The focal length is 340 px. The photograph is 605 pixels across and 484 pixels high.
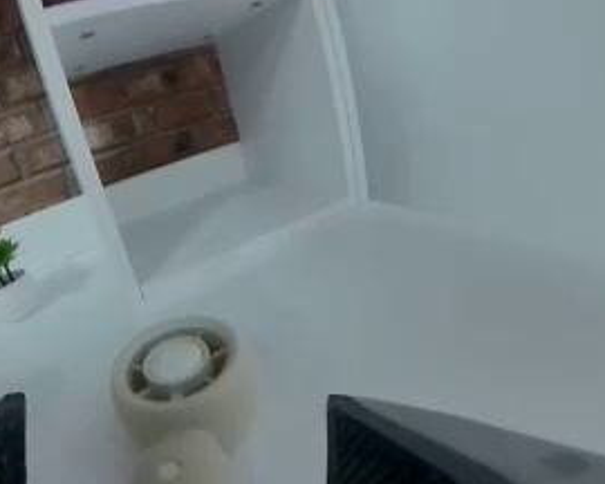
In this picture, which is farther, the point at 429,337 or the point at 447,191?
the point at 447,191

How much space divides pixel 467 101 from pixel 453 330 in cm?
21.6

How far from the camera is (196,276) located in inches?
11.94

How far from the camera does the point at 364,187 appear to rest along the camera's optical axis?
1.374 ft

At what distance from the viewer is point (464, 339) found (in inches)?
8.96

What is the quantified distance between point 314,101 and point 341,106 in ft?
0.11

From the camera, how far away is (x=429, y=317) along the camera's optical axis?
24.9 cm

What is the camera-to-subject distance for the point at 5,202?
398mm

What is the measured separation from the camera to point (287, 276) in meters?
0.30

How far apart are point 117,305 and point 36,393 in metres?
0.12

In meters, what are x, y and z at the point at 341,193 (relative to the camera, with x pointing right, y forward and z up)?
(0.048, 0.422, 0.057)

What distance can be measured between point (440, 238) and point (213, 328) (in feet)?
0.82

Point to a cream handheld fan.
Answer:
[175,473]

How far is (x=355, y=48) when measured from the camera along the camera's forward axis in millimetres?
367

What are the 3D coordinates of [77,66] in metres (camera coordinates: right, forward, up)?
(-0.249, 0.311, 0.217)

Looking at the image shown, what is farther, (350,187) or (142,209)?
(142,209)

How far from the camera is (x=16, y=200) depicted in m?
0.41

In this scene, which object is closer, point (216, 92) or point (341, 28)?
point (341, 28)
